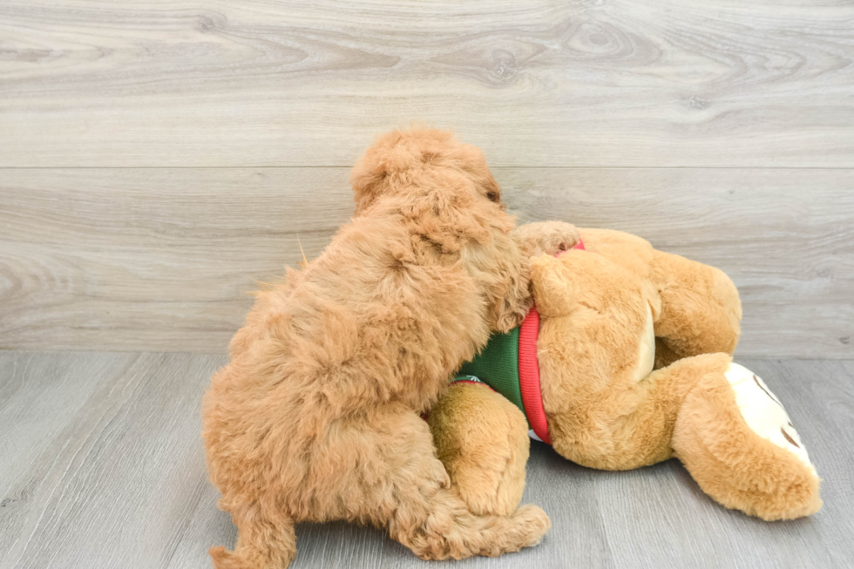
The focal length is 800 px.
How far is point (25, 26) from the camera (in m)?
0.728
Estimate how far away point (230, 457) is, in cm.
51.9
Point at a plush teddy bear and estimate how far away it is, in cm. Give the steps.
Pixel: (623, 384)
Edge pixels: (466, 363), (787, 416)
Size in pixels = sqrt((787 - 466)^2 + (416 - 363)^2) = 325 px
Physical size: about 24.2 cm
Depth = focal length * physical size / size in pixels = 800 * 24.2 / 325 = 59.6 cm
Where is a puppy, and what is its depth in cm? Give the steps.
Pixel: (374, 362)
Edge pixels: (280, 567), (468, 145)
Size in pixels = sqrt((468 - 280)^2 + (567 - 145)^2) = 462 px
Physical size: about 30.4 cm
Depth = focal length * physical size / size in pixels = 800 * 30.4 / 462 = 52.6 cm
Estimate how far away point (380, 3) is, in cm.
68.9
